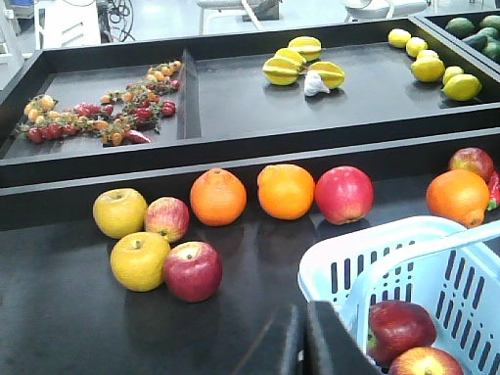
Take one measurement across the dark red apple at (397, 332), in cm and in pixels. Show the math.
Physical span ≈ 5.9 cm
Edges: (381, 301), (406, 350)
Span in the image = √((406 − 381)² + (350 − 301)²) = 55 px
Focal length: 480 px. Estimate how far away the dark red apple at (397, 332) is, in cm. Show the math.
Distance from the camera = focal length × physical span / span in the image = 480 × 5.9 / 55 = 51.5 cm
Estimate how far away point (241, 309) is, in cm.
65.1
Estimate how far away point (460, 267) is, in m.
0.538
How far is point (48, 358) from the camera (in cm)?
59.0
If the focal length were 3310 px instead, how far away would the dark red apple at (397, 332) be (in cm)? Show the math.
Distance from the camera = focal length × physical span / span in the image = 3310 × 5.9 / 55 = 355.1 cm
